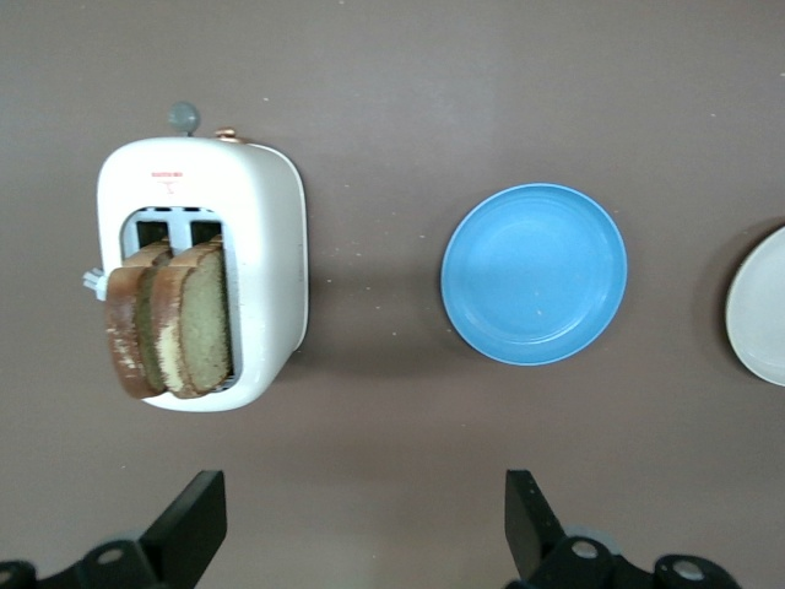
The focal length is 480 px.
Relative to my gripper, is the white toaster on the left or the right? -> left
the depth at the white toaster? In inches, please. Roughly is fine. Digits only. -> 15
Up or down from the gripper's aim in the wrist cam: how far to the blue plate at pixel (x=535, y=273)? In inches, please. Roughly is fine. -> up 2
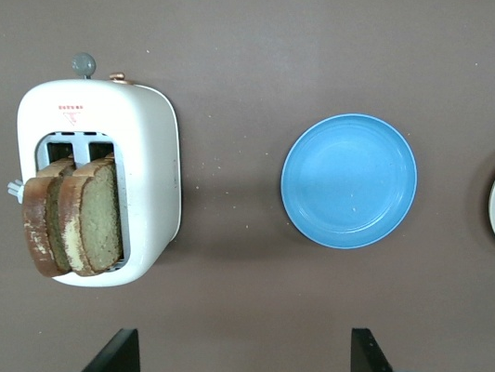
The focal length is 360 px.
Relative to my gripper, is the blue plate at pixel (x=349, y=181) on the left or the right? -> right
the depth at the blue plate? In inches, please. Roughly is fine. Digits only. -> 21
Up or down from the gripper's aim in the wrist cam: how far to the blue plate? In inches, please. Roughly is fine. -> up 2
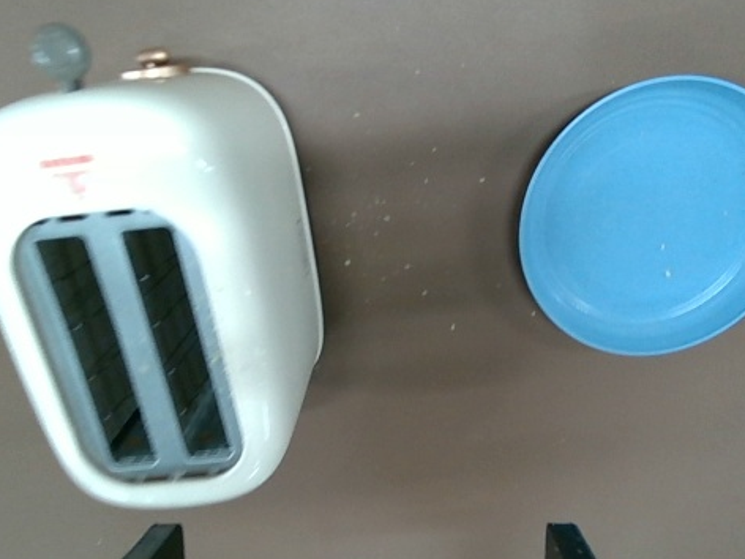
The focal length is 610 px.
Relative to my gripper, is the toaster at pixel (x=141, y=283) on the left or the right? -> left
the depth at the toaster at pixel (x=141, y=283)? In inches, please. Roughly is fine. Digits only. -> 12
